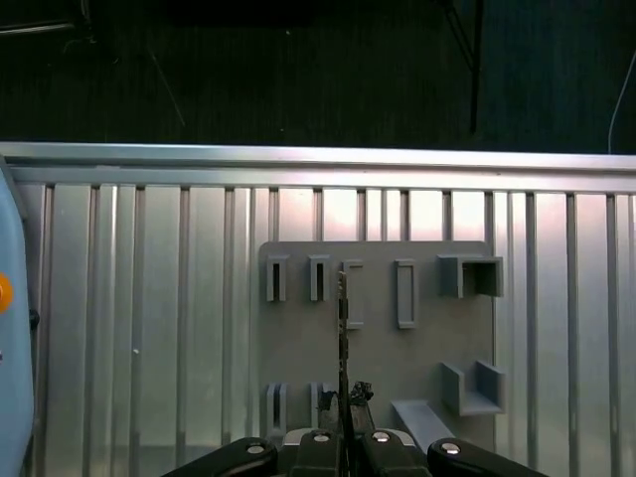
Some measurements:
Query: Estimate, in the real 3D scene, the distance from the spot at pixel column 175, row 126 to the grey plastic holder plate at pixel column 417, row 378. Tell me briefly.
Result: Roughly 104.4cm in a straight line.
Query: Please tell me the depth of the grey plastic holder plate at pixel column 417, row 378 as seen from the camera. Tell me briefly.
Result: Roughly 34.6cm.
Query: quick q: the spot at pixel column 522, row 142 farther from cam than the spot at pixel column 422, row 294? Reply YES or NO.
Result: YES
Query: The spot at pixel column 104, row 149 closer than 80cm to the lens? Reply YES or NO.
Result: YES
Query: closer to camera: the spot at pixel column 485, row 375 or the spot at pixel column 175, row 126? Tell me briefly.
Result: The spot at pixel column 485, row 375 sits closer.
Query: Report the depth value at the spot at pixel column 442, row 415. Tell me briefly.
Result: Its depth is about 34.5cm.
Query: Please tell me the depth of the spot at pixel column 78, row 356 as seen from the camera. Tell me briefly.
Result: It's about 33.9cm away.
